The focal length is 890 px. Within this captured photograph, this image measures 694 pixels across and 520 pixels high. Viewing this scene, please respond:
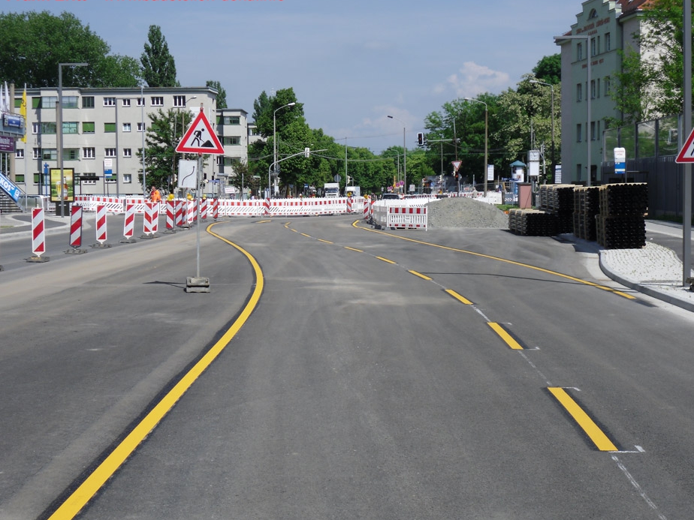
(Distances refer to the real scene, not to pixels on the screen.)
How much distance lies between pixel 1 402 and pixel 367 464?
334 cm

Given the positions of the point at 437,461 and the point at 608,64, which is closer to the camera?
the point at 437,461

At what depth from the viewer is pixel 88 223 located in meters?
47.9

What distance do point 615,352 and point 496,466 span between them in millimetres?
4702

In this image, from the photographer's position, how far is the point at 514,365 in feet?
29.4

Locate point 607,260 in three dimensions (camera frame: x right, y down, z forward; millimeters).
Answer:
(6557, 0, 22342)

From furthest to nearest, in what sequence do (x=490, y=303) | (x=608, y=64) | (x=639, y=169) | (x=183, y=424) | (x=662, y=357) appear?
1. (x=608, y=64)
2. (x=639, y=169)
3. (x=490, y=303)
4. (x=662, y=357)
5. (x=183, y=424)

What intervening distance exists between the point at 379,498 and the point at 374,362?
401 cm

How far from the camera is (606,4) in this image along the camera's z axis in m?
73.8

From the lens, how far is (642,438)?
6301 mm

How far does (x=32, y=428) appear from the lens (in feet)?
21.1

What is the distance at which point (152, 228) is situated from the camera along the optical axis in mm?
34474

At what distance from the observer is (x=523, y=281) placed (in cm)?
1761

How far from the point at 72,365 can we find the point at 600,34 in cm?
7365

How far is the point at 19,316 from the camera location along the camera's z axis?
12.2 meters

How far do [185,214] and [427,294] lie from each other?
30538 millimetres

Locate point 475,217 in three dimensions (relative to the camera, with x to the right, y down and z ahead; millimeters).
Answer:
(6187, -2056, 42621)

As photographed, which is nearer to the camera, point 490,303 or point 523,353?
point 523,353

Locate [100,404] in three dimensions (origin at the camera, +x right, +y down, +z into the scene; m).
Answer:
(-1.98, 1.16, 7.13)

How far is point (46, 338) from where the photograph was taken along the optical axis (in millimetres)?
10364

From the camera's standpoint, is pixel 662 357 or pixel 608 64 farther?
pixel 608 64

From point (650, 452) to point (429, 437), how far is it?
4.89ft

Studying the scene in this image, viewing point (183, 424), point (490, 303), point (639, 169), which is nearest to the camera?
point (183, 424)
